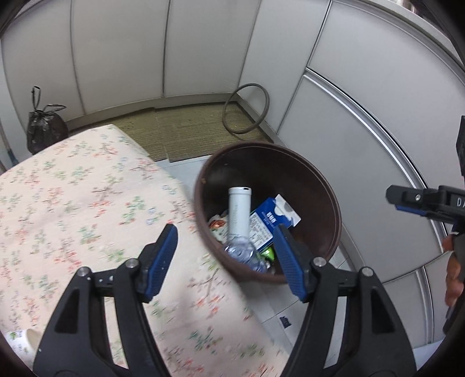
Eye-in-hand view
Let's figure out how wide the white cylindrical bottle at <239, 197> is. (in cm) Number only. 4.7
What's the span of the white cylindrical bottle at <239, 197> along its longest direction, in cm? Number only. 10.8
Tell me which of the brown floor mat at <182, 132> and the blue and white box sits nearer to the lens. blue and white box
